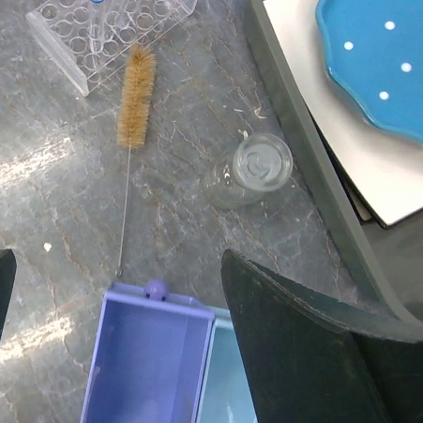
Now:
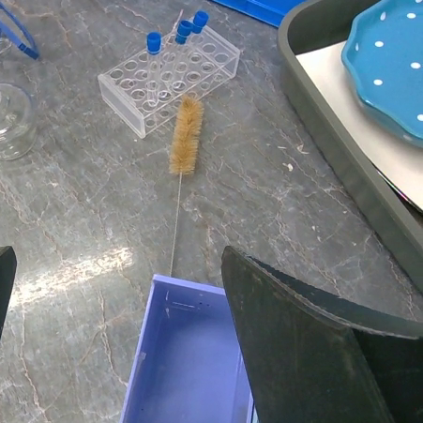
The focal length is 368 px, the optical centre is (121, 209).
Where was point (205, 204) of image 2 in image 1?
[156, 179]
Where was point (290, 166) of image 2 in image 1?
[245, 133]
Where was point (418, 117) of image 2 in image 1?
[381, 95]
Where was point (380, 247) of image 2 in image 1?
[320, 222]
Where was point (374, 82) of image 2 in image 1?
[345, 45]
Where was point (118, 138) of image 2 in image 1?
[57, 95]
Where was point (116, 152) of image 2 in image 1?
[56, 114]
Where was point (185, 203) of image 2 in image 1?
[134, 178]
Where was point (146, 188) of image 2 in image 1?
[92, 159]
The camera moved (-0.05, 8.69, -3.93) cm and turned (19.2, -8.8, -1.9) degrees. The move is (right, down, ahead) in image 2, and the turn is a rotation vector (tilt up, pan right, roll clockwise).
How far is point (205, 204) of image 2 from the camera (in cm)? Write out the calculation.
In image 1: (156, 179)
Lens distortion: small
Without the rotation = (156, 179) rotated by (-19.2, 8.8, 1.9) degrees = (216, 308)
Shift in y = 308 - 204 = 104 px
Pixels from centre = 308 - 209 = 99 px
Depth = (focal length × move down - pixels from centre × move ahead) / shift = (368 × 8.69 - 99 × (-3.93)) / 104 = (3197.92 - (-389.07)) / 104 = 3586.99 / 104 = 34.5 cm
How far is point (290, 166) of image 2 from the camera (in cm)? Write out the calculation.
In image 1: (245, 133)
Lens distortion: small
Without the rotation = (245, 133) rotated by (-19.2, 8.8, 1.9) degrees = (311, 262)
Shift in y = 262 - 166 = 96 px
Pixels from centre = 262 - 209 = 53 px
Depth = (focal length × move down - pixels from centre × move ahead) / shift = (368 × 8.69 - 53 × (-3.93)) / 96 = (3197.92 - (-208.29)) / 96 = 3406.21 / 96 = 35.5 cm
